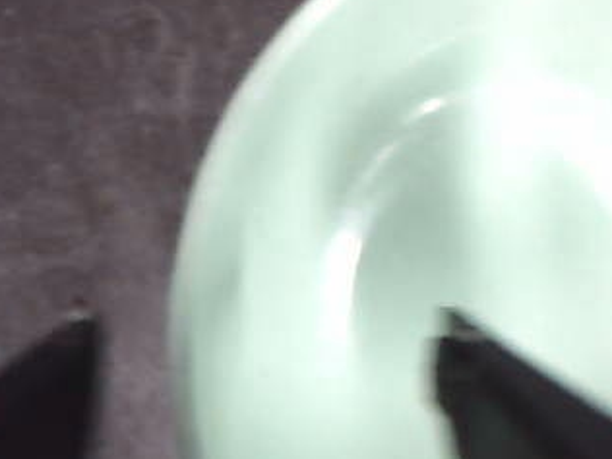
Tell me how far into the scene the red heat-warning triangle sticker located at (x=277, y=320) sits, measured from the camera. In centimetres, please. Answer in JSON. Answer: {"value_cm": null}
So is the bowl located at (x=545, y=124) further from the camera than 10 cm, would you say? Answer in JSON. Answer: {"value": true}
